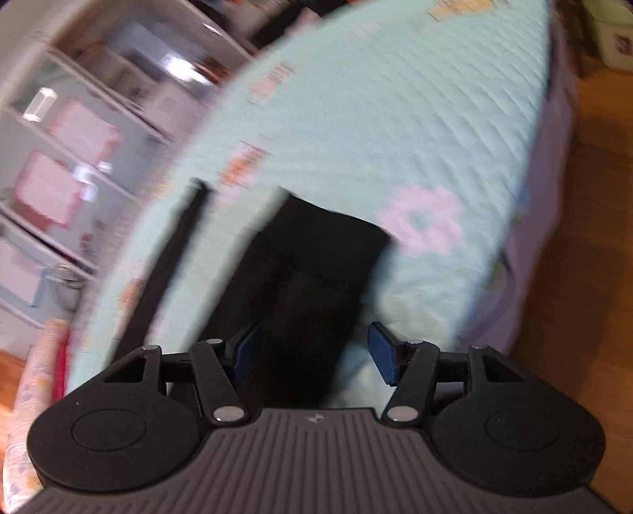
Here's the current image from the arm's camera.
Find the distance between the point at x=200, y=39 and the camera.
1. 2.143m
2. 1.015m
1
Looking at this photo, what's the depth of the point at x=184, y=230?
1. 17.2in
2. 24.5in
1
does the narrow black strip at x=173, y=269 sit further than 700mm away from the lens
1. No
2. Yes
1
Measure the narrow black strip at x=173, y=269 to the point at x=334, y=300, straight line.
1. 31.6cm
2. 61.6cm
1
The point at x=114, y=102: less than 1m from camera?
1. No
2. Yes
1
